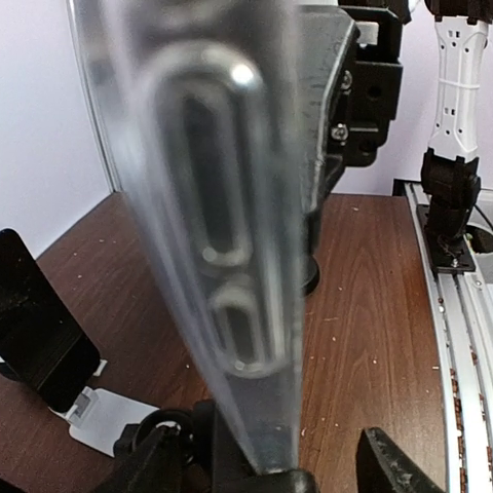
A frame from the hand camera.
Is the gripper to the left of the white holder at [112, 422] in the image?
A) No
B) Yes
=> A
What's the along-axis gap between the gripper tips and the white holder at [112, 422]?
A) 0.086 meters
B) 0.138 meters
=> B
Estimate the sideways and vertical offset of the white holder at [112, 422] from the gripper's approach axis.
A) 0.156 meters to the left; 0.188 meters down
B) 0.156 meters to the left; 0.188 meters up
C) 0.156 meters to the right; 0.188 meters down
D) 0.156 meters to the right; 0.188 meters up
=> A
